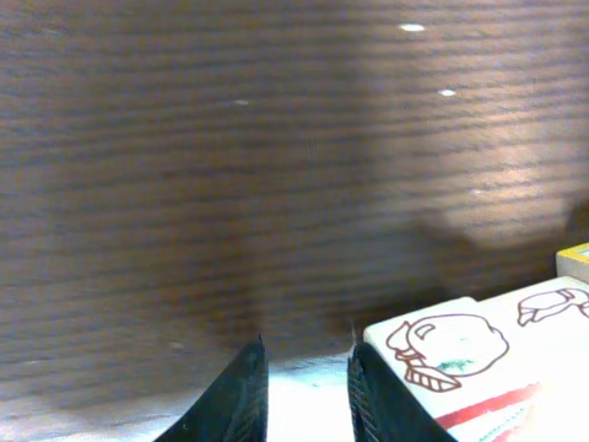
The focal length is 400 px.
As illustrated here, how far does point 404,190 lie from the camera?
100 millimetres

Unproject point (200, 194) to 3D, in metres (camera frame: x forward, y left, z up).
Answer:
(0.091, 0.021, 0.006)

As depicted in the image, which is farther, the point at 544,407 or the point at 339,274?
the point at 339,274

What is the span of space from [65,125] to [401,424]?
85 mm

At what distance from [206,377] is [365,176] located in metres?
0.062

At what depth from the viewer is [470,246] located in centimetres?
10.5

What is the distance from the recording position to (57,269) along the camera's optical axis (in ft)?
0.289

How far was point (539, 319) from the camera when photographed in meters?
0.090

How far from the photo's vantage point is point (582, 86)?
10.5 centimetres

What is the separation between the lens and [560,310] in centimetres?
9.2

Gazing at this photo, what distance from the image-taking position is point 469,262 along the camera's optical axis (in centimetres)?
10.6

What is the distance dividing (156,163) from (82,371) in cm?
5.0

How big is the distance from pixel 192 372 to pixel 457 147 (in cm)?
8.7

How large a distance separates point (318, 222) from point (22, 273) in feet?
0.216

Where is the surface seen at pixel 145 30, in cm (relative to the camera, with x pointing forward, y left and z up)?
(8.4, 3.1, 4.0)

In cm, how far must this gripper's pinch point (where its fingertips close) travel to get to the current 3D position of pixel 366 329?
1.7

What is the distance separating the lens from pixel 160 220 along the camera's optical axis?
90 mm

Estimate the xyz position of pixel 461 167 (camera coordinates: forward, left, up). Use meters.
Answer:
(0.102, -0.043, 0.014)

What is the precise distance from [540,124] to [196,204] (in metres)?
0.092

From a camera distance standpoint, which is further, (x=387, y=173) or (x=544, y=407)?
(x=387, y=173)

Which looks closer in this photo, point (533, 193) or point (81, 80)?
point (81, 80)

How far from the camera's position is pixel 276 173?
3.68 inches

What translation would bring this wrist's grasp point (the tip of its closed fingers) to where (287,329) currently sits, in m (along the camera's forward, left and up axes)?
(0.004, 0.004, 0.007)

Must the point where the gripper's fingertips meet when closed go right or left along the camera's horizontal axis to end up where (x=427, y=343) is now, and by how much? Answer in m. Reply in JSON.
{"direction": "right", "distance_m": 0.028}
